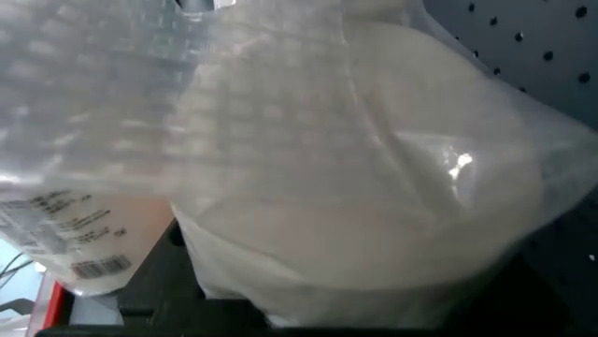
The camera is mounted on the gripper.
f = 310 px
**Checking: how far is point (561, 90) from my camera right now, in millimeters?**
196 mm.

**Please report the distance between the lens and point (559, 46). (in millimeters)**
196 mm.

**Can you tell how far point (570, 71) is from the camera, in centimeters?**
19 cm.

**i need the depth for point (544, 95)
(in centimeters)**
21 cm.

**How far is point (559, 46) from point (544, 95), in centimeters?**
3 cm.

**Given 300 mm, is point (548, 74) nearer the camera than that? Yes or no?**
Yes.

